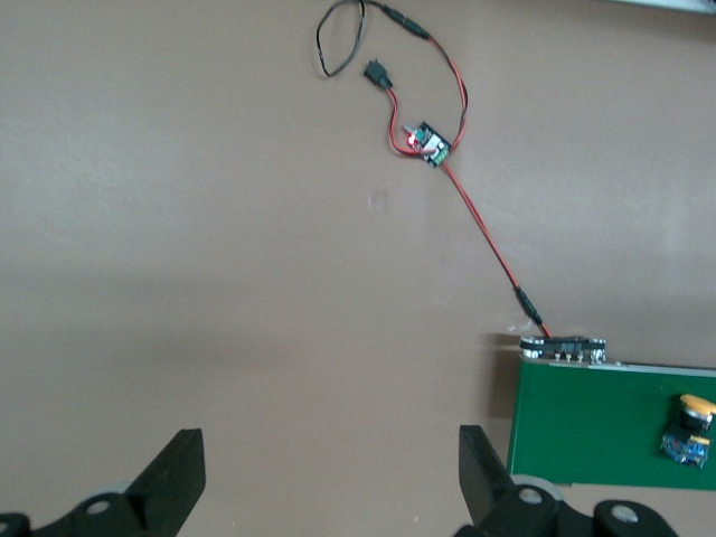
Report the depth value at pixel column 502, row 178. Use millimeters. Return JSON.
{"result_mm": 563}
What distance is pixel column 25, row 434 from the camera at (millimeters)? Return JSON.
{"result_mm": 552}
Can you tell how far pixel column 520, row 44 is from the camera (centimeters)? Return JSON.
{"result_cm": 54.9}
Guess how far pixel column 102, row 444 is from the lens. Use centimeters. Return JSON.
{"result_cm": 56.0}
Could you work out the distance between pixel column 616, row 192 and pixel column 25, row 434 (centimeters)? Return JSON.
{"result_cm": 83.5}
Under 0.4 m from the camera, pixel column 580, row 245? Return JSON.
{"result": false}
